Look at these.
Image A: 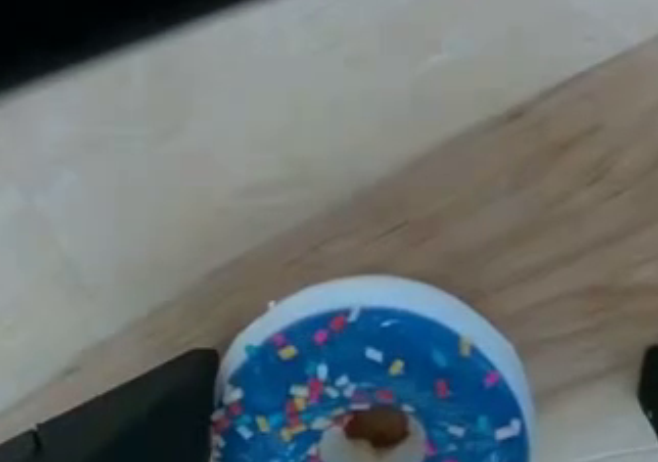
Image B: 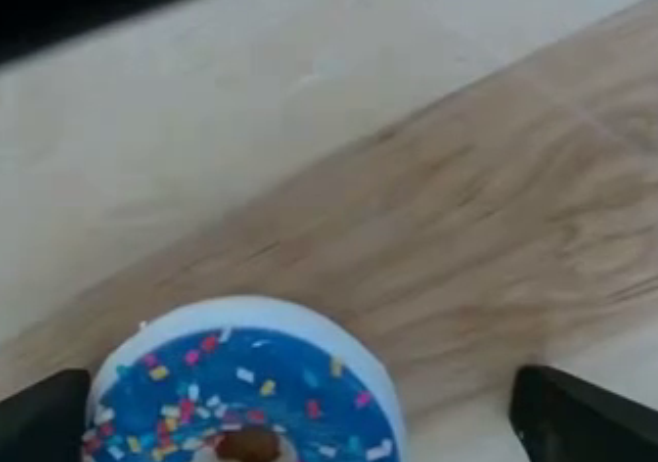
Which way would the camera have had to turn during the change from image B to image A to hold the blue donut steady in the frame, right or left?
right
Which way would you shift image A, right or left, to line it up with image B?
left
